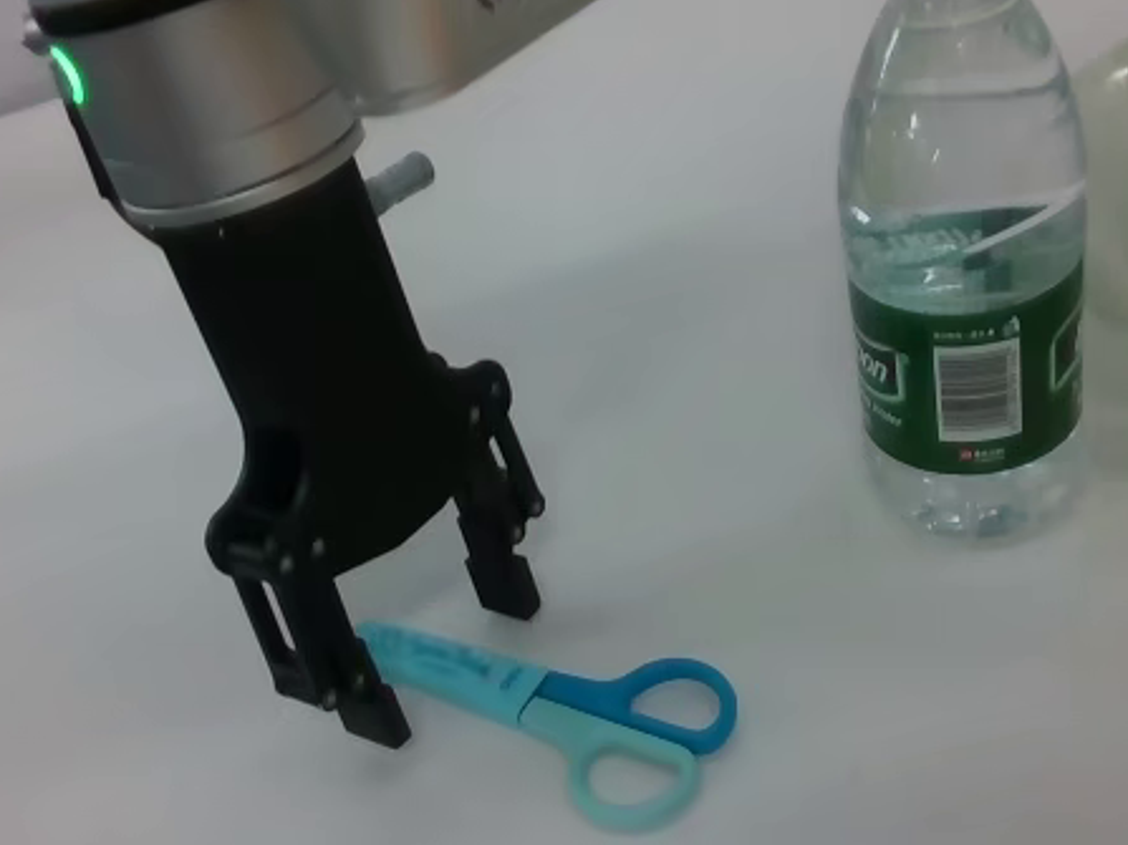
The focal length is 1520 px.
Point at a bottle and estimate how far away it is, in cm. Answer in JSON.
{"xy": [965, 142], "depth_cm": 35.7}
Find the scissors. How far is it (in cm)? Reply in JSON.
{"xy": [589, 720], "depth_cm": 40.9}
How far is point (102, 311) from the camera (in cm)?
64.0
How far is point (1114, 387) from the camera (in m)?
0.472
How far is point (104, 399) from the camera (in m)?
0.588
